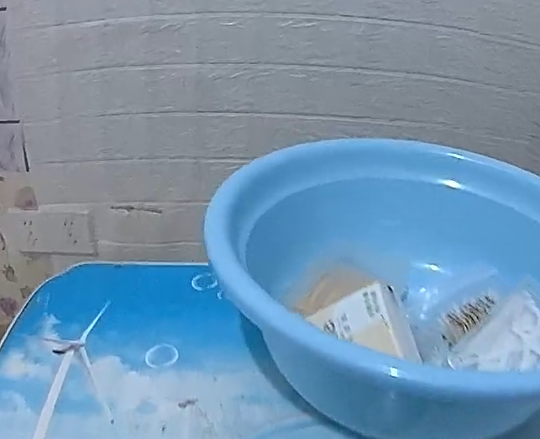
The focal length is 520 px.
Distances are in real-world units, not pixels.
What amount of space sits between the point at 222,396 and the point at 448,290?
0.186 meters

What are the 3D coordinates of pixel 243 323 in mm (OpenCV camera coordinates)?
(-19, 69, 342)

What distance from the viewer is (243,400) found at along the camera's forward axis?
0.926 ft

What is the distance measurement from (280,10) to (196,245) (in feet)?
1.358

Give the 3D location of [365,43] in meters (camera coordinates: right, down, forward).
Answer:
(0.127, -0.253, 0.697)

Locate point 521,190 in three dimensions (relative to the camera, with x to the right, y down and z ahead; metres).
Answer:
(0.181, -0.026, 0.345)

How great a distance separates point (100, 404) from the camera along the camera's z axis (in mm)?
279

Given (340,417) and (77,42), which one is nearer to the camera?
(340,417)

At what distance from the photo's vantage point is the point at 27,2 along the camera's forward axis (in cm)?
68.2

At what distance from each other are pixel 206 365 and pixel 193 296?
7.1 cm

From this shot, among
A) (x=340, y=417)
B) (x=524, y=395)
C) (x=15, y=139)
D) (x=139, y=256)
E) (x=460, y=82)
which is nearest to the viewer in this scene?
(x=524, y=395)

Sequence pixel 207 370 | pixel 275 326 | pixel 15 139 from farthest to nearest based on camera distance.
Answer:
pixel 15 139 > pixel 207 370 > pixel 275 326

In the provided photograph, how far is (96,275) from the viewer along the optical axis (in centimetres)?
39.3

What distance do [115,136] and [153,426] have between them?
607 mm

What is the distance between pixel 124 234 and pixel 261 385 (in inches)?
25.34

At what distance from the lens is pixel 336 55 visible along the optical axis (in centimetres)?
70.9

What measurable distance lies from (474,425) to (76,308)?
28.0 centimetres

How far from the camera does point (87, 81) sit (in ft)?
2.448

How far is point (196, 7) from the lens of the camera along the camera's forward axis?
2.255 ft

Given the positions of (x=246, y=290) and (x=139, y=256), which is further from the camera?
(x=139, y=256)

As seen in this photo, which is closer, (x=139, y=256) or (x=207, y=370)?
(x=207, y=370)

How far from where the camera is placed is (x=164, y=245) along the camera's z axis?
0.888m

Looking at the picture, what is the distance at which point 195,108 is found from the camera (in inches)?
30.03
